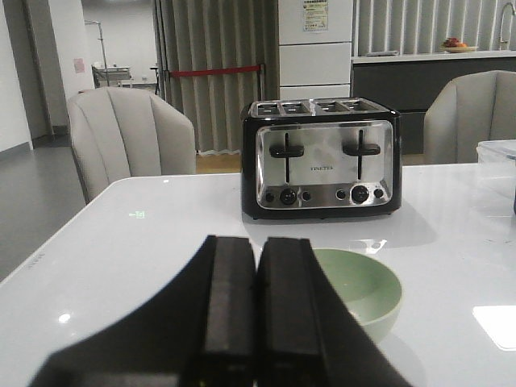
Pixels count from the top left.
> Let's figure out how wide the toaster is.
Roughly 24.9 cm
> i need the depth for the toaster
Roughly 62.7 cm
